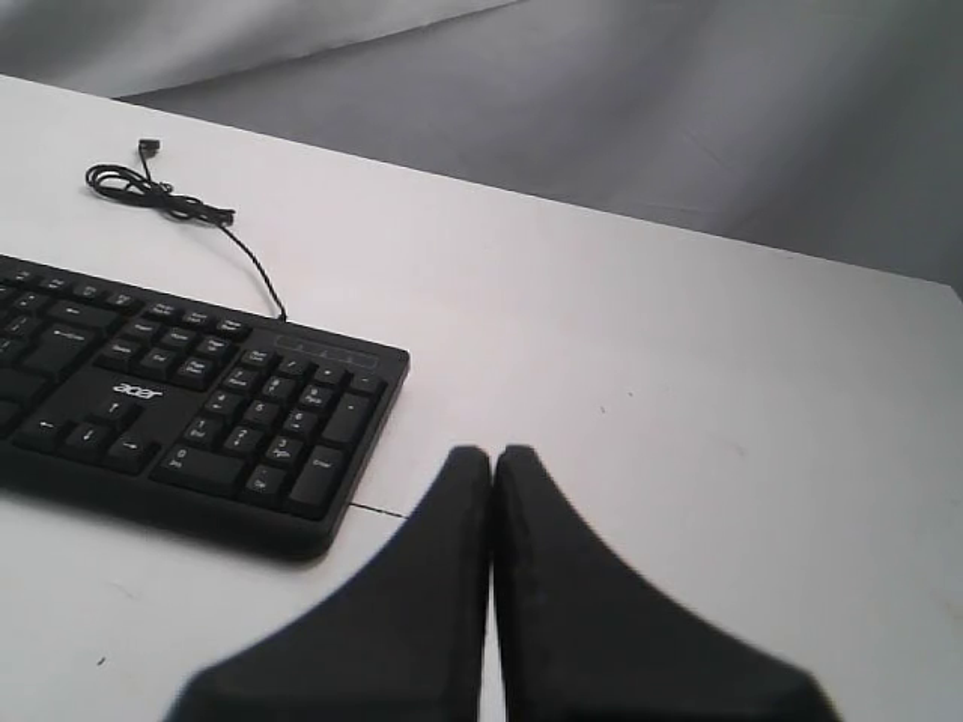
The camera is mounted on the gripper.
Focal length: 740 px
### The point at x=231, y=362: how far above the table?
2.2cm

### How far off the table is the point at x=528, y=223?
0.0cm

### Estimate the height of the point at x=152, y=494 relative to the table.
1.6cm

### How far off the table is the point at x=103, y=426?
2.1cm

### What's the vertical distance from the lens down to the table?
26.0cm

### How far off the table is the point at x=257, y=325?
2.3cm

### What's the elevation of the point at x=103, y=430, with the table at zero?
2.1cm

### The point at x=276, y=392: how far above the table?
2.5cm

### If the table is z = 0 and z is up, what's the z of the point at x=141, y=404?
2.1cm

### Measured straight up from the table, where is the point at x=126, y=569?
0.0cm

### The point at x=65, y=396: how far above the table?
2.0cm

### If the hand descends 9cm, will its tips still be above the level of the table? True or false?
True

